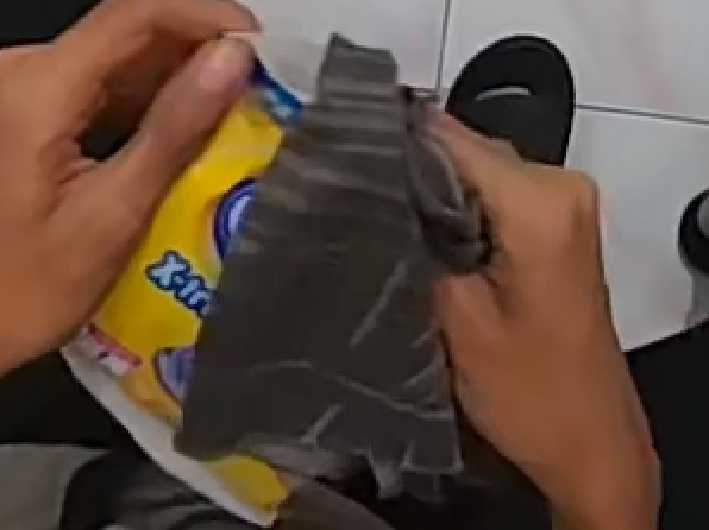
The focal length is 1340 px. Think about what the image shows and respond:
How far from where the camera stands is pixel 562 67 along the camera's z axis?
46.96 inches

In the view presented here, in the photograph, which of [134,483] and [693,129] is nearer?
[134,483]

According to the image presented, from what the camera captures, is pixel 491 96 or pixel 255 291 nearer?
pixel 255 291

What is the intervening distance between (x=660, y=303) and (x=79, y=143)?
2.864 feet

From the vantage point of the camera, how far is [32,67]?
408 mm

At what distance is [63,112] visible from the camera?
41.2 centimetres

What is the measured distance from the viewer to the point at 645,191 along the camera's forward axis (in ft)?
4.005

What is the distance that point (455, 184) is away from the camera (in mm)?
427

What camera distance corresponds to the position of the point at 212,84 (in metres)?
0.422

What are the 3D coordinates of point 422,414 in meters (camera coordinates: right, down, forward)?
(0.023, 0.051, 0.452)

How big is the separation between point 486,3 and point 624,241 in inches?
10.14

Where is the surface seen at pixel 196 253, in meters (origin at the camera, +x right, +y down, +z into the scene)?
(-0.052, -0.004, 0.445)

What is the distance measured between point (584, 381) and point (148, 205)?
0.516 ft

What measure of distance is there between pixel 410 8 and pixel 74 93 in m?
0.865

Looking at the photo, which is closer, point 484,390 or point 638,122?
point 484,390

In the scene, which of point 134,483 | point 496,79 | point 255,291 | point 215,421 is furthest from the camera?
point 496,79

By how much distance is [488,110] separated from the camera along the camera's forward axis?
3.936 ft

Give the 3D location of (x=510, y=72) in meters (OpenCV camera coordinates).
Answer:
(0.138, -0.171, 1.197)

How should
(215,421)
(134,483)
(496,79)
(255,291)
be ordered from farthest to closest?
1. (496,79)
2. (134,483)
3. (215,421)
4. (255,291)

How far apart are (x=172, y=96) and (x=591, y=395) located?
172 mm

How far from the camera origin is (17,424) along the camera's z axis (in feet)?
2.620

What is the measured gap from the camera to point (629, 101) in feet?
4.067

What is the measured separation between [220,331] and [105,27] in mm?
106
